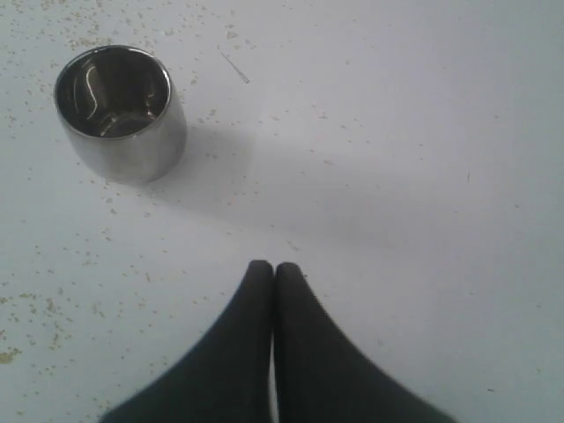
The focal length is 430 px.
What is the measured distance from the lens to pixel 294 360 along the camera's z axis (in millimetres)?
75

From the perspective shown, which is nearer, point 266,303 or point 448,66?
point 266,303

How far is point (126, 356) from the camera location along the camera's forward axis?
28.1 centimetres

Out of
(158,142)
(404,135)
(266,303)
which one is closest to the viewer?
(266,303)

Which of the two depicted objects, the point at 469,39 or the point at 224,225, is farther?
the point at 469,39

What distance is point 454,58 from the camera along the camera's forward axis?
41.1 centimetres

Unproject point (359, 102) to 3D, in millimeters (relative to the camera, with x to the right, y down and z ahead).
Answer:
(69, -80, 381)

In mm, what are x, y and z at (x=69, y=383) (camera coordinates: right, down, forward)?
(-132, 118, 272)

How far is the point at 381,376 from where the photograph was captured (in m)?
0.069

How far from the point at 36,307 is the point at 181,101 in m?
0.188

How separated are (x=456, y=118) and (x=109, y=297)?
313mm

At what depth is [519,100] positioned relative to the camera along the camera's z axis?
1.297 feet

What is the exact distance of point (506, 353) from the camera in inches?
11.82

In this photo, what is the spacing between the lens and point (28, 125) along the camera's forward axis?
345 millimetres

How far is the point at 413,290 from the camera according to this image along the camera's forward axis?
0.314 meters

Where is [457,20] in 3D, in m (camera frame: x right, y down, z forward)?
(0.174, -0.171, 0.433)

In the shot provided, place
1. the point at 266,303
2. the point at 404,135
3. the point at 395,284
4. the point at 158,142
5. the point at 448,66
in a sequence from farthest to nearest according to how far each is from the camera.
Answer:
the point at 448,66 → the point at 404,135 → the point at 395,284 → the point at 158,142 → the point at 266,303

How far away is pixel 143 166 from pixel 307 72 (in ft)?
0.582

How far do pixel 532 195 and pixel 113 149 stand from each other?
319 millimetres

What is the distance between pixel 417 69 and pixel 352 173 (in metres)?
0.130

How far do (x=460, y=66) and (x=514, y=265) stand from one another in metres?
0.190

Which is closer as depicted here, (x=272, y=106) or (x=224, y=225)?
(x=224, y=225)

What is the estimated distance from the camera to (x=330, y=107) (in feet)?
1.238
